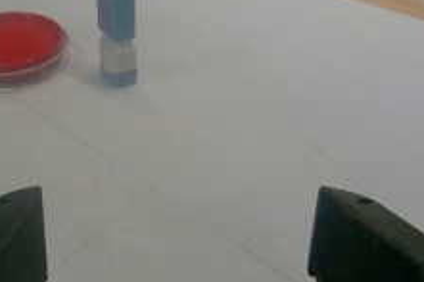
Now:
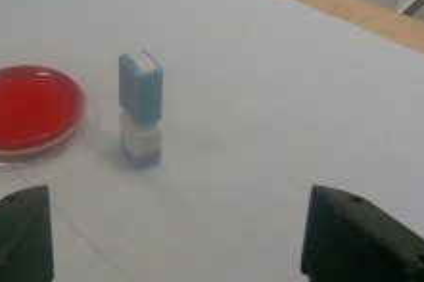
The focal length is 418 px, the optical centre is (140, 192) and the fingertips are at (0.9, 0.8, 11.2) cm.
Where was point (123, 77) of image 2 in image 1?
out of view
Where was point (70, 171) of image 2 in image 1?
[55, 91]
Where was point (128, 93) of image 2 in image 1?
[105, 12]
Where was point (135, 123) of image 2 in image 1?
[112, 39]
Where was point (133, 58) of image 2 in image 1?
out of view
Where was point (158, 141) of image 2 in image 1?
[134, 59]
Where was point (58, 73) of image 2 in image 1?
[42, 16]
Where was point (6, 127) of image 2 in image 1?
out of view
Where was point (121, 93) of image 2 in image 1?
[99, 16]
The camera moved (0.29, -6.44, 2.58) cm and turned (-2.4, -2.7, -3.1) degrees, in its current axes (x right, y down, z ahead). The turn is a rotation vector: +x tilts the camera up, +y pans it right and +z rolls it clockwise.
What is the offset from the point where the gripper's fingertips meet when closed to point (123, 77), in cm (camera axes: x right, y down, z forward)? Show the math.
Same point in image 1: out of view, so can't triangulate
Estimated depth ≈ 20.3 cm
Right of the camera = (x - centre x) * depth / focal length = (123 - 140) * 20.3 / 418 = -0.8 cm
Down from the camera = (y - centre y) * depth / focal length = (77 - 192) * 20.3 / 418 = -5.6 cm
From the fingertips = (right, down, depth) - fingertips = (-0.8, -5.6, 20.3) - (0.9, 0.8, 11.2) = (-1.7, -6.4, 9.1) cm
Between the fingers? no
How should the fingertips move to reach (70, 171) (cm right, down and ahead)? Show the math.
Same point in image 1: (55, 91)
Lens distortion: small
Without the rotation = (55, 91) rotated by (2.4, 2.7, 3.1) degrees = (81, 69)
Parallax in y = 69 - 171 = -102 px
Pixels from centre = 69 - 192 = -123 px
Depth = (focal length * move down - pixels from centre * move ahead) / parallax = (418 * (-6.44) - (-123) * 2.58) / (-102) = (-2691.92 - (-317.34)) / (-102) = -2374.58 / (-102) = 23.3 cm
Right of the camera = (x - centre x) * depth / focal length = (70 - 140) * 23.3 / 418 = -3.9 cm
Down from the camera = (y - centre y) * depth / focal length = (171 - 192) * 23.3 / 418 = -1.2 cm
From the fingertips = (right, down, depth) - fingertips = (-3.9, -1.2, 23.3) - (0.9, 0.8, 11.2) = (-4.8, -2.0, 12.1) cm
Between the fingers? no
